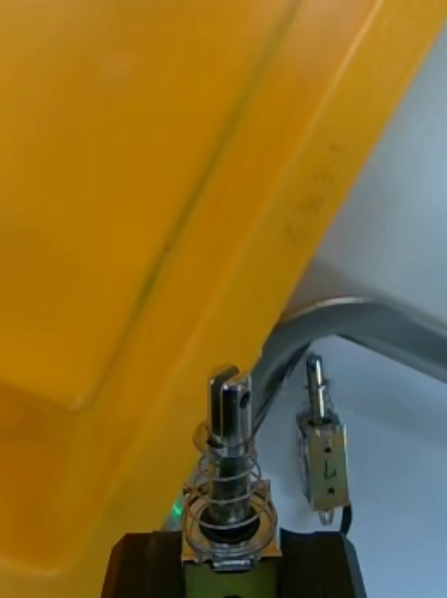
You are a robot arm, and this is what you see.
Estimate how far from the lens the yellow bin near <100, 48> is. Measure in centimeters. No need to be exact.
19 cm
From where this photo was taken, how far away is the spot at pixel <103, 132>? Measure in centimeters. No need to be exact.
20 cm
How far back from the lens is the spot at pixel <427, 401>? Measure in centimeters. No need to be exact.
24 cm
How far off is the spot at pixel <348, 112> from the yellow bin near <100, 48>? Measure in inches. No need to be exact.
3 in
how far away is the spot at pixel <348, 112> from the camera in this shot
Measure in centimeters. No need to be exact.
14 cm
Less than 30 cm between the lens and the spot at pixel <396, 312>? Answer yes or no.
yes
